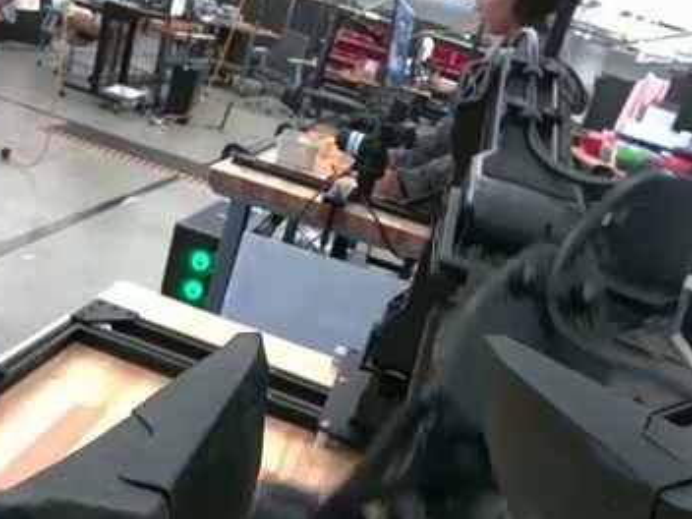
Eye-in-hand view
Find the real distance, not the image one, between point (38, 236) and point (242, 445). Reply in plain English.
My estimate is 11 feet.
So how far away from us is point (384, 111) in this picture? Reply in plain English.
6 feet, roughly.
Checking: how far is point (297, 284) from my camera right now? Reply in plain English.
6 feet, roughly.
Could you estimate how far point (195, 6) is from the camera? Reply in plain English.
Around 18 feet.
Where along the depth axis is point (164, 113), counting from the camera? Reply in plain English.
19 feet.
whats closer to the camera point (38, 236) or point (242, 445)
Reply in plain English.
Point (242, 445), I think.
